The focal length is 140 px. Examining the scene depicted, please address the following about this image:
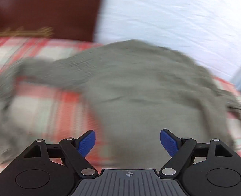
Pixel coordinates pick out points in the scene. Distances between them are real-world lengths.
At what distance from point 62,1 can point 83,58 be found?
0.708 feet

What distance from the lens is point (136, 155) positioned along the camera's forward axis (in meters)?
0.21

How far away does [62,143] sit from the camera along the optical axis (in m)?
0.09

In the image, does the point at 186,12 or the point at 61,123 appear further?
the point at 186,12

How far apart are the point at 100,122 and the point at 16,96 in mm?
196

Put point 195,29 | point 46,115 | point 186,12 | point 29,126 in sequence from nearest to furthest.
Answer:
1. point 29,126
2. point 46,115
3. point 186,12
4. point 195,29

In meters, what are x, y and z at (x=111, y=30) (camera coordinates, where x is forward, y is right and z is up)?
(0.431, -0.032, 0.231)

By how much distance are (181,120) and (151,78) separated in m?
0.13

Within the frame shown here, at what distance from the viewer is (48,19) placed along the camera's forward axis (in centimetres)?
35.7

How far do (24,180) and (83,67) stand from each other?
308 millimetres

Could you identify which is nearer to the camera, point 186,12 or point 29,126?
point 29,126

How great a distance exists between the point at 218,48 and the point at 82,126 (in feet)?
2.05

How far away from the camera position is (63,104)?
257 millimetres

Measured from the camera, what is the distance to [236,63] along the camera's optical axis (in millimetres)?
527

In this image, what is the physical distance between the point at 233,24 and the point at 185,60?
320mm

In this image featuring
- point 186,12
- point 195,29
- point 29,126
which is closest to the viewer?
point 29,126

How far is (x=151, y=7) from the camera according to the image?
37.1 centimetres

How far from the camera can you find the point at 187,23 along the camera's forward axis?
16.01 inches

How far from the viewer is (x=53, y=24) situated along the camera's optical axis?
37.3 cm

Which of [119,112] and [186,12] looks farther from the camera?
[186,12]

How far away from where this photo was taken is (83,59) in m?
0.34

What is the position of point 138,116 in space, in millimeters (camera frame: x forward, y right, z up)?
(263, 35, -35)

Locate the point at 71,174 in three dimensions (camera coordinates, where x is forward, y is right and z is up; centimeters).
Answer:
(5.6, -2.4, -3.7)
